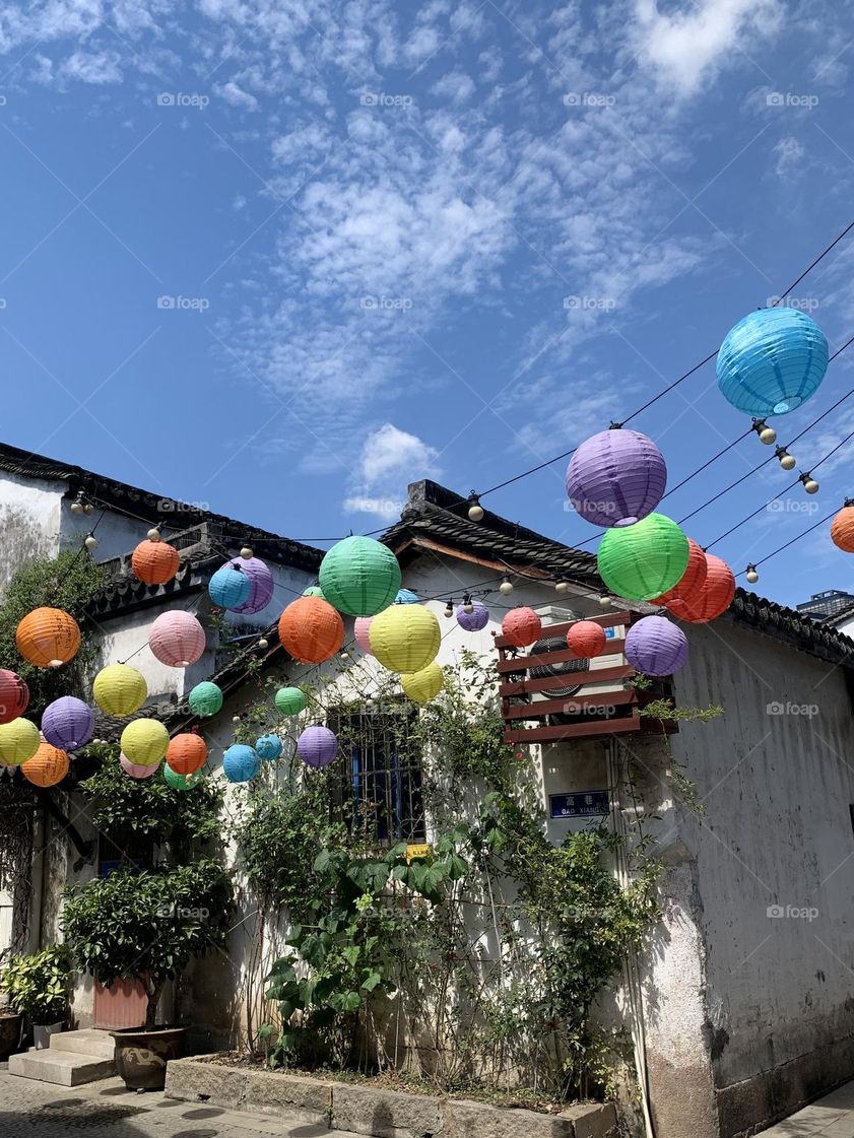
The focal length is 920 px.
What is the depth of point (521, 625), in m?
6.664
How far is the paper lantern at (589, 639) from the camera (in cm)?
622.3
